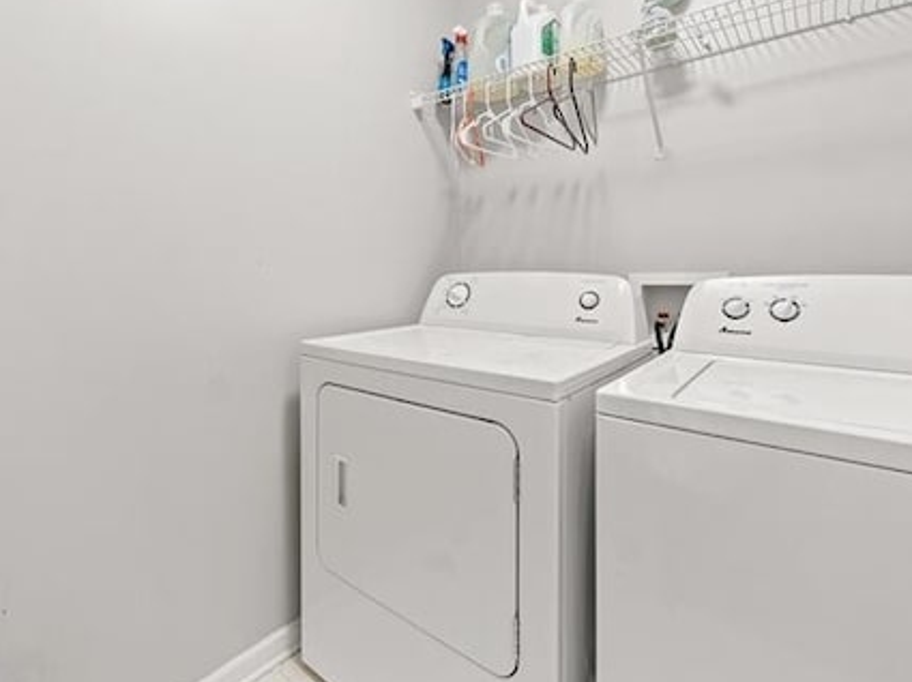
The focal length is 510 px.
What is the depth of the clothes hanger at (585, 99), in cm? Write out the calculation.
Endpoints: (582, 58), (584, 153)
True size ≈ 33.6 cm
Size in pixels = √((584 − 582)² + (153 − 58)²) = 95 px
Distance from the camera = focal length × true size ÷ size in pixels = 510 × 33.6 ÷ 95 = 180.4 cm
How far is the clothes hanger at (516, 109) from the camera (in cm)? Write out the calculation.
Endpoints: (513, 75), (517, 153)
True size ≈ 30.1 cm
Size in pixels = √((517 − 513)² + (153 − 75)²) = 78 px
Distance from the camera = focal length × true size ÷ size in pixels = 510 × 30.1 ÷ 78 = 196.8 cm
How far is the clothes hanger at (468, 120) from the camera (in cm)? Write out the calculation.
Endpoints: (468, 85), (475, 166)
True size ≈ 29.8 cm
Size in pixels = √((475 − 468)² + (166 − 85)²) = 81 px
Distance from the camera = focal length × true size ÷ size in pixels = 510 × 29.8 ÷ 81 = 187.6 cm
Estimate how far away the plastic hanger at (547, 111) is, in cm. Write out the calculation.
Endpoints: (571, 59), (571, 151)
True size ≈ 32.4 cm
Size in pixels = 151 − 59 = 92 px
Distance from the camera = focal length × true size ÷ size in pixels = 510 × 32.4 ÷ 92 = 179.6 cm
